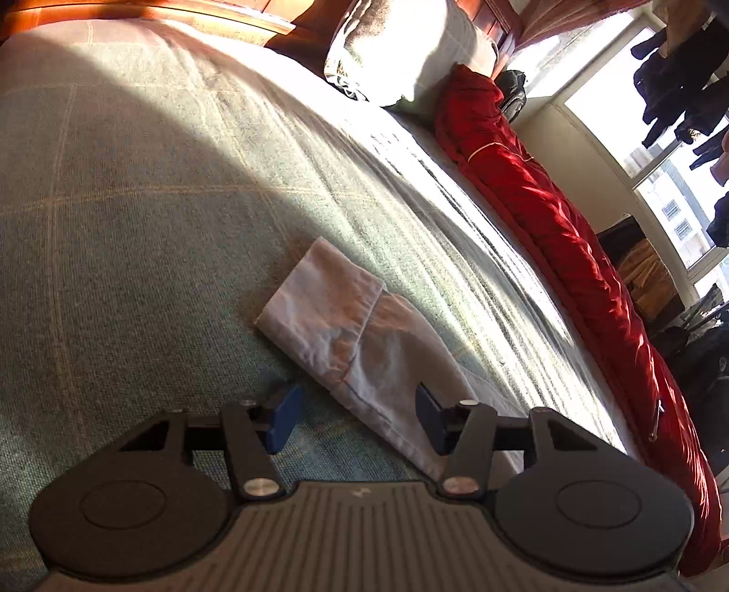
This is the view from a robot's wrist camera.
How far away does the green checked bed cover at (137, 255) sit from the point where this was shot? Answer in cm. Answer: 14.0cm
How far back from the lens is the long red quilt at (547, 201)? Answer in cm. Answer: 67.6cm
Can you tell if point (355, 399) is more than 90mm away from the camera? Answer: yes
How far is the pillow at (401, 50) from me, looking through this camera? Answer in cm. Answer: 56.5cm
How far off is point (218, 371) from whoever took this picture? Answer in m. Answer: 0.139m
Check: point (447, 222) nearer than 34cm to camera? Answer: no
